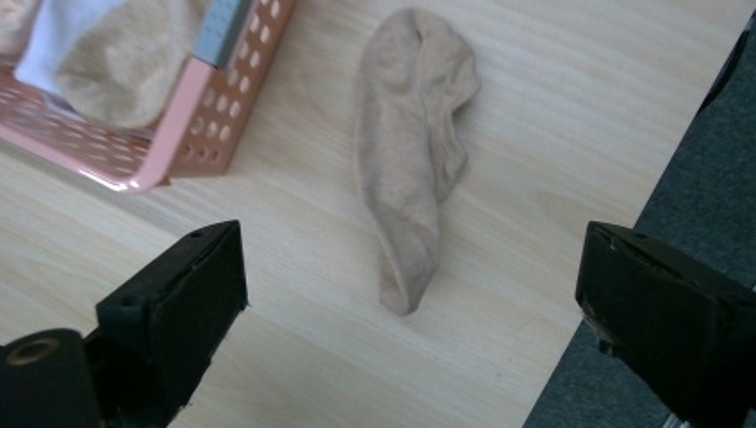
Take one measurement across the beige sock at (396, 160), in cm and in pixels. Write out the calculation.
Real span ≈ 6.3 cm
Edges: (356, 157), (463, 165)
Apparent span = sqrt((463 - 356)^2 + (165 - 157)^2) = 107 px
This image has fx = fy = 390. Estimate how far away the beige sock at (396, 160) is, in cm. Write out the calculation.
Depth = focal length * real span / apparent span = 390 * 6.3 / 107 = 23.0 cm
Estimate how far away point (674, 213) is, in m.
0.820
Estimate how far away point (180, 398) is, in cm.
6.7
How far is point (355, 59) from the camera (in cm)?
23.4
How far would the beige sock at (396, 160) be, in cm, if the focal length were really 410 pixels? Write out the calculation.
Depth = focal length * real span / apparent span = 410 * 6.3 / 107 = 24.1 cm
